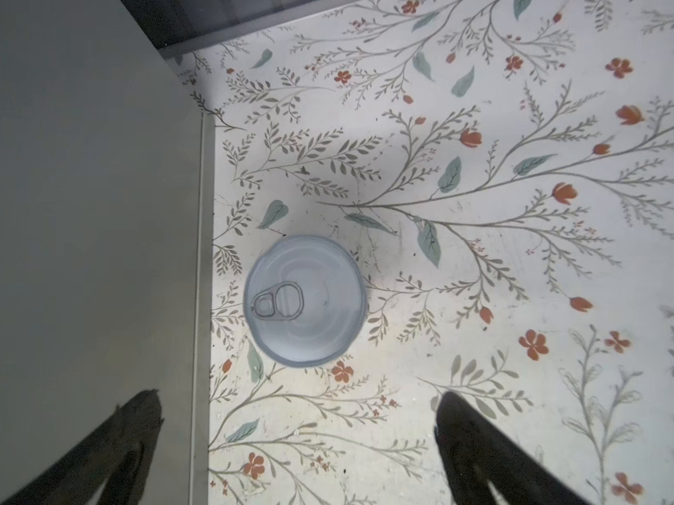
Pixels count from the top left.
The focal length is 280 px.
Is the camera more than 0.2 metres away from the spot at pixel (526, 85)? yes
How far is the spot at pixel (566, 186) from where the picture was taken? about 0.232 metres
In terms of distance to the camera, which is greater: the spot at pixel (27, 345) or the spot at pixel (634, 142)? the spot at pixel (634, 142)
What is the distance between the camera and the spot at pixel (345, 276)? about 0.169 metres
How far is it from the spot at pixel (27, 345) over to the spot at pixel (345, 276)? about 0.147 metres
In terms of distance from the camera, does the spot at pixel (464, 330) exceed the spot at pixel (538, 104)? no
